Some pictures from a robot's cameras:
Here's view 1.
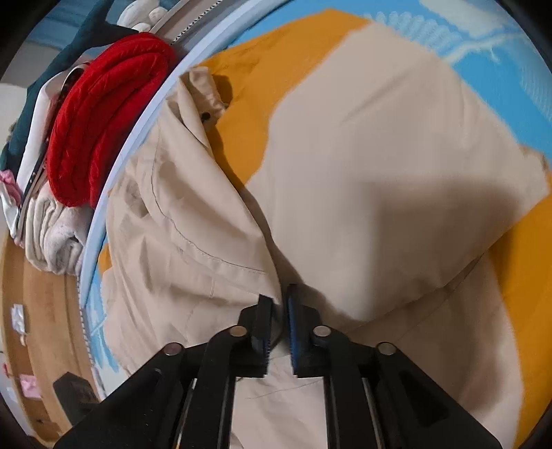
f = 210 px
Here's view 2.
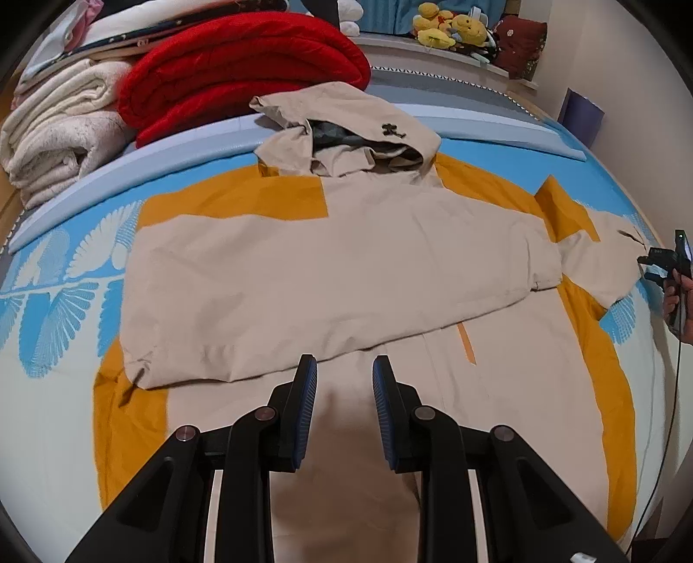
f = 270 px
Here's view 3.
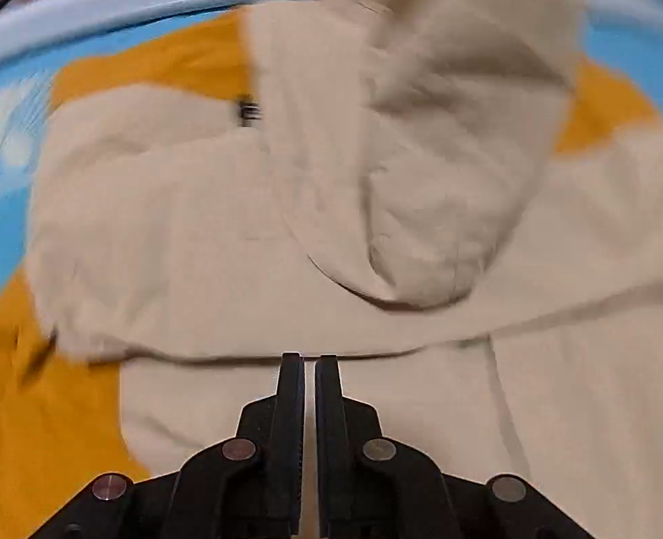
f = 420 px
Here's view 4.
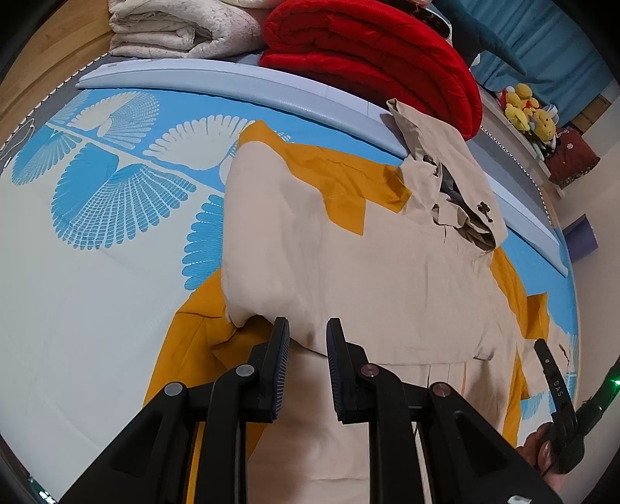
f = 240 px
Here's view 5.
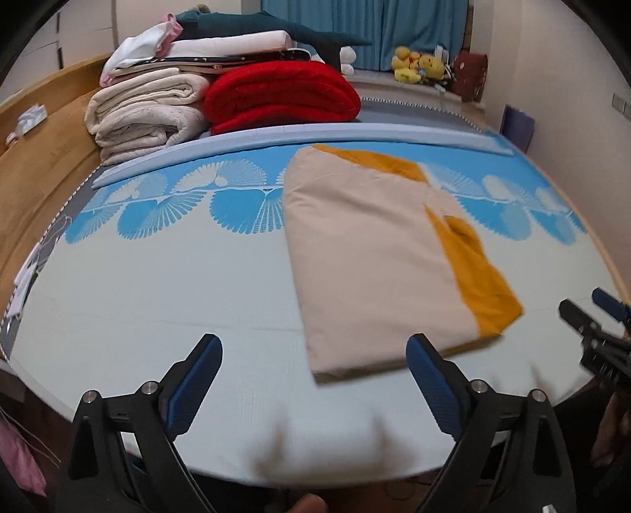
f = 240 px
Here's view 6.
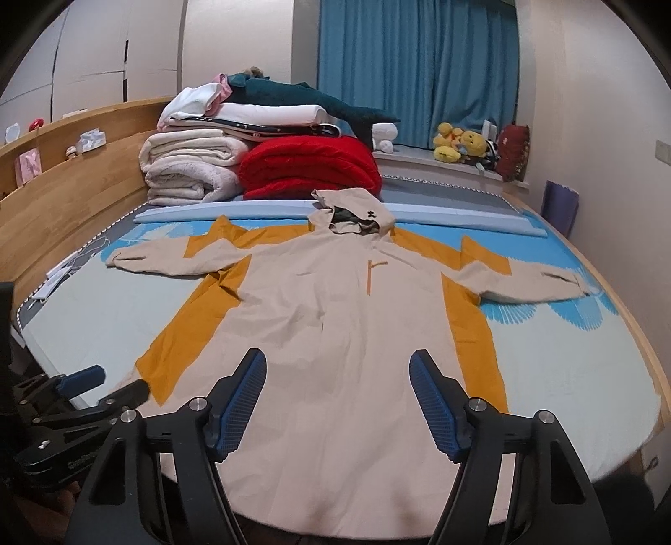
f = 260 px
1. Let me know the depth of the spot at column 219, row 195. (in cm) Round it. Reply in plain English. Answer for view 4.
As far as I can tell, the spot at column 219, row 195 is 27 centimeters from the camera.
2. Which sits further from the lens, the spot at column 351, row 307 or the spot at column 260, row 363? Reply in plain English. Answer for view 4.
Between the spot at column 260, row 363 and the spot at column 351, row 307, the one lying at greater depth is the spot at column 351, row 307.
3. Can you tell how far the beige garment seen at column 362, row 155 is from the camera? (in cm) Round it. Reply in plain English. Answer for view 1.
The distance between the lens and the beige garment seen at column 362, row 155 is 9 centimeters.
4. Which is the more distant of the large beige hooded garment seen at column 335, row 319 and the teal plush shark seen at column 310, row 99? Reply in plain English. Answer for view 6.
Between the large beige hooded garment seen at column 335, row 319 and the teal plush shark seen at column 310, row 99, the one lying at greater depth is the teal plush shark.
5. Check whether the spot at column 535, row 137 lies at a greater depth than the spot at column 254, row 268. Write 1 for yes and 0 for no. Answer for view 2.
1
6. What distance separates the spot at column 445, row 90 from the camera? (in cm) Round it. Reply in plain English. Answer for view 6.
The depth of the spot at column 445, row 90 is 148 centimeters.
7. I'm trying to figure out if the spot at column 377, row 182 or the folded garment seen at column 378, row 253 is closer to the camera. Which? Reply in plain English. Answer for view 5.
Of the two, the spot at column 377, row 182 and the folded garment seen at column 378, row 253, the one nearest the camera is the folded garment seen at column 378, row 253.
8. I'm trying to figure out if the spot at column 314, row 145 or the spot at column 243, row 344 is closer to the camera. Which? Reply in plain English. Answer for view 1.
Between the spot at column 314, row 145 and the spot at column 243, row 344, the one that comes first in depth is the spot at column 243, row 344.
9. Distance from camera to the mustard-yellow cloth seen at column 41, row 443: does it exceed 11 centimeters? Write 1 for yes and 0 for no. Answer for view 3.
1
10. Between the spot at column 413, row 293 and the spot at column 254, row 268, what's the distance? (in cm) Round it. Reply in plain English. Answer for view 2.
The actual distance between the spot at column 413, row 293 and the spot at column 254, row 268 is close to 15 centimeters.
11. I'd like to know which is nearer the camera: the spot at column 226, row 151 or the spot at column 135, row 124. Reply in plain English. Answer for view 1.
When the spot at column 226, row 151 and the spot at column 135, row 124 are compared by distance to the camera, the closer is the spot at column 226, row 151.
